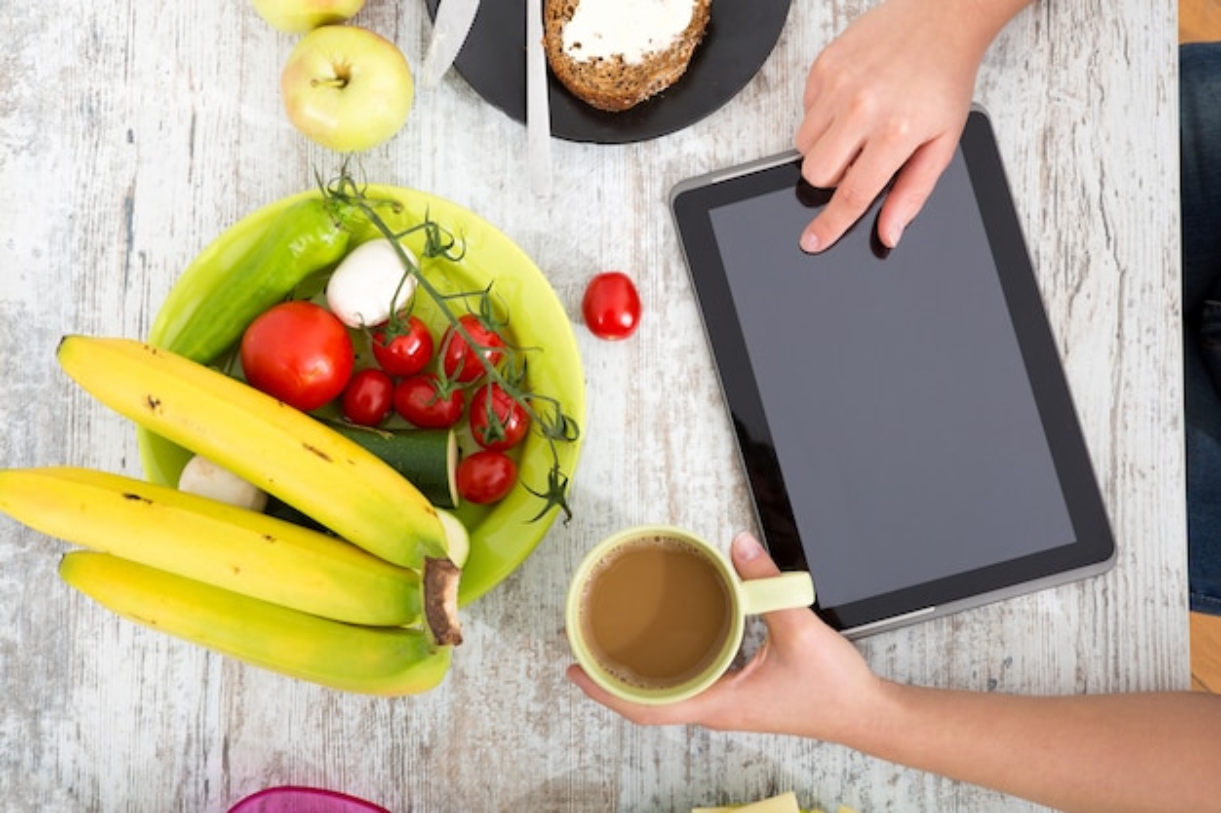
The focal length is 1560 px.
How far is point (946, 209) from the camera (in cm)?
83.9
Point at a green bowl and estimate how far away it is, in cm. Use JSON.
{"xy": [527, 330], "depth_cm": 82.7}
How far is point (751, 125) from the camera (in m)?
0.859
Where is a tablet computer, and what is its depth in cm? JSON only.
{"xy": [894, 394], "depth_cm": 83.8}
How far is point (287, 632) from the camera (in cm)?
75.3
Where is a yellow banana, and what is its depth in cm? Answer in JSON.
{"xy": [260, 445], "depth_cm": 74.2}
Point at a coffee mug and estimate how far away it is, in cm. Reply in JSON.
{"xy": [666, 613], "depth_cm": 78.4}
